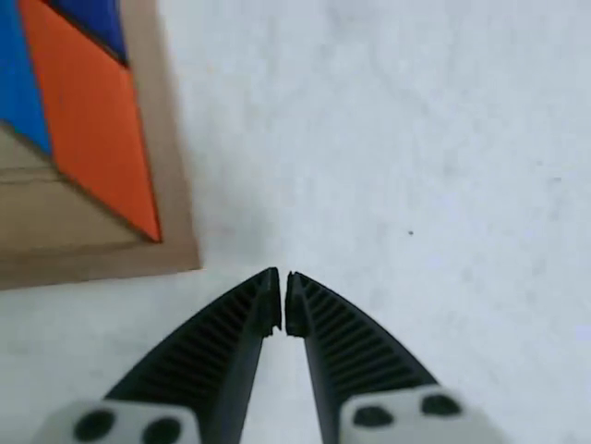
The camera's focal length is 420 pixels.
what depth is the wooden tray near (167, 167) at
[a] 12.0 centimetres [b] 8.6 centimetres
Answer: [a] 12.0 centimetres
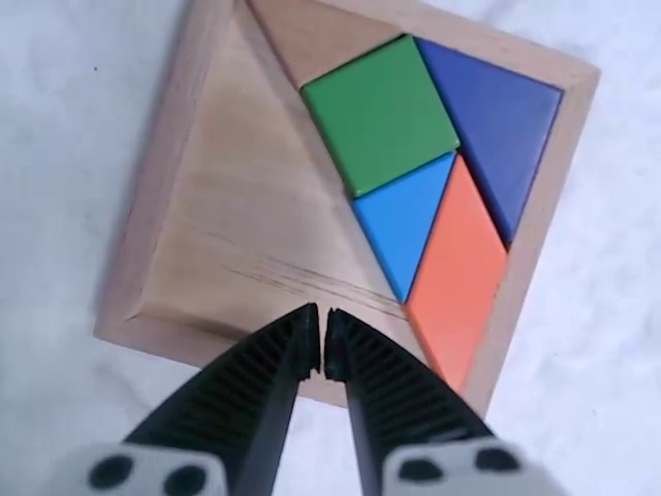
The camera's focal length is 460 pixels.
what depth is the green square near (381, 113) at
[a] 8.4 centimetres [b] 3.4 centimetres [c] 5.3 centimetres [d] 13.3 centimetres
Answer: [d] 13.3 centimetres
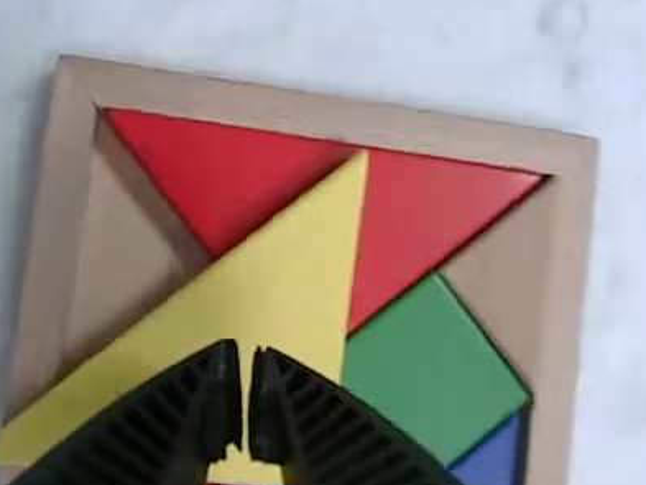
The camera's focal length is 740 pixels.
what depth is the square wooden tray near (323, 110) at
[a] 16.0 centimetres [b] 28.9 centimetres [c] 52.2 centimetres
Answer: [a] 16.0 centimetres
